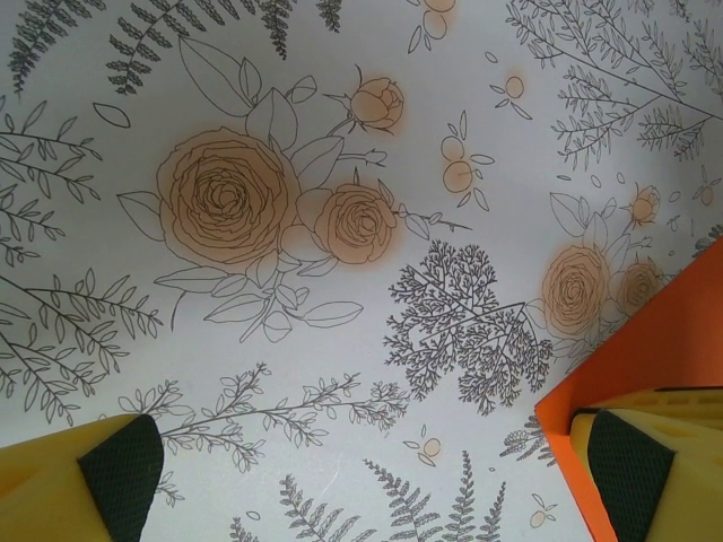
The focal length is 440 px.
**Question:** If I'm looking through this camera, how far away is the surface at [573, 460]? Answer in a sentence.
**Answer:** The camera depth at the surface at [573, 460] is 7.9 inches.

**Question:** Could you estimate how far the surface at [79, 491] is from the camera? Answer in a sentence.
**Answer:** The z-distance from the camera to the surface at [79, 491] is 2.8 inches.

**Question:** Estimate the camera's range to the surface at [693, 384]. Answer in a sentence.
**Answer:** Looking through the camera, the surface at [693, 384] is about 9.0 inches away.

**Question:** What's the extra depth of the surface at [182, 445] beyond the surface at [630, 418]? Answer in a sentence.
**Answer:** The camera's distance to the surface at [182, 445] is greater than its distance to the surface at [630, 418] by 1.9 inches.

**Question:** What distance is the surface at [319, 411] from the camera at? Answer in a sentence.
**Answer:** In camera coordinates, the surface at [319, 411] has a depth of 5.8 inches.

**Question:** Estimate the distance between the camera and the surface at [80, 283]. Answer in a sentence.
**Answer:** The picture puts the surface at [80, 283] at a depth of 4.6 inches.

**Question:** Length of the straight line joining the surface at [573, 460] and the surface at [630, 418]? Answer in a sentence.
**Answer:** The actual distance between the surface at [573, 460] and the surface at [630, 418] is close to 5.4 inches.

